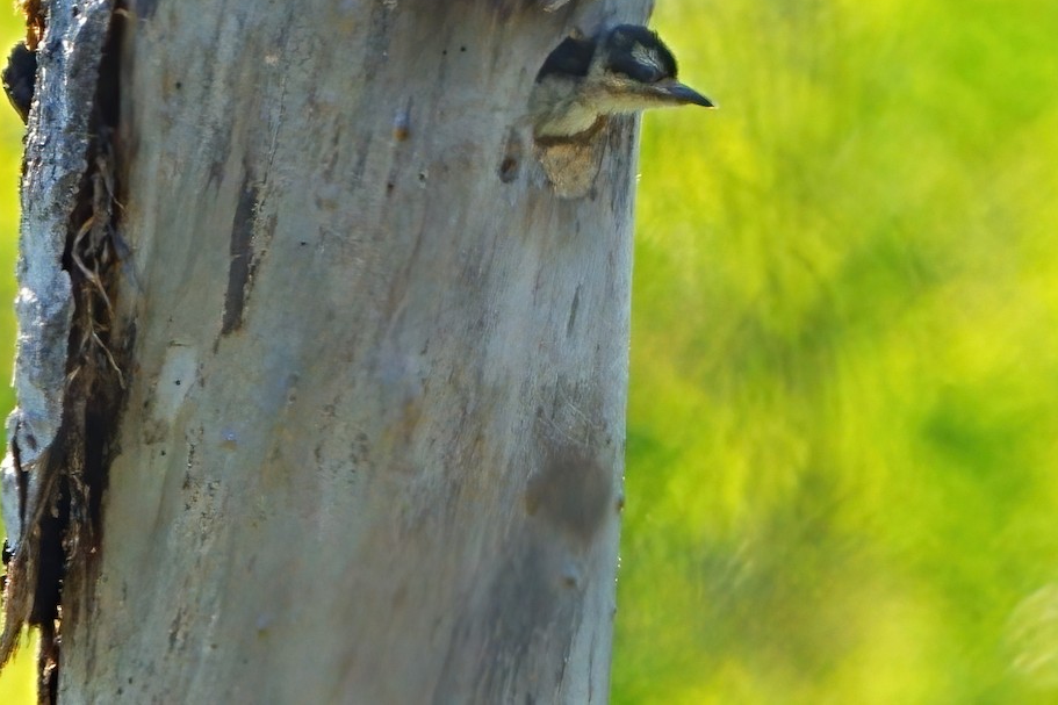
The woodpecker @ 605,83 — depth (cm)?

About 70.5 cm from the camera.

